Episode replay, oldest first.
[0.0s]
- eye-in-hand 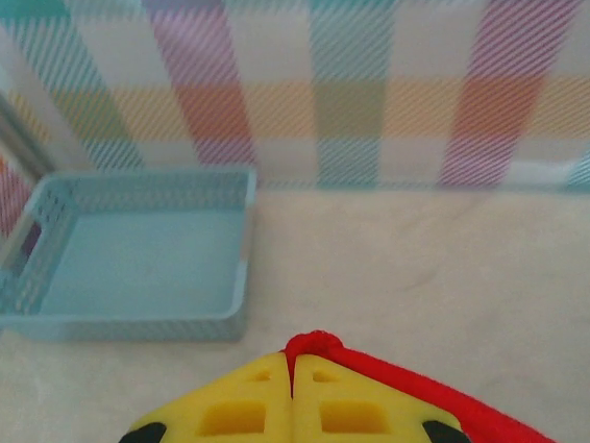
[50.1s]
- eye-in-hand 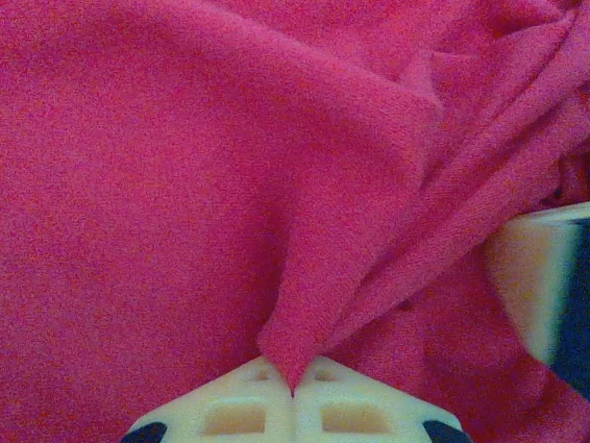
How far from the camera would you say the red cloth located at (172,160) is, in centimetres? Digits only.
11.1
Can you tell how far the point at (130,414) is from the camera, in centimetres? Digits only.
10.4
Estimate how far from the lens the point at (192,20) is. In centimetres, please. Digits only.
10.6
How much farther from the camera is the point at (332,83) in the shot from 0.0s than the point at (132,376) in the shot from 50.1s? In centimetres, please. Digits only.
38.1
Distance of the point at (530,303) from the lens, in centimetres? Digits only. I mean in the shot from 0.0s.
46.7
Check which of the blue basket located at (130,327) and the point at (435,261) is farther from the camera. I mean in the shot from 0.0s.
point at (435,261)
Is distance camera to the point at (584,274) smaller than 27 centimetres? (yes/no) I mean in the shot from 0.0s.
no
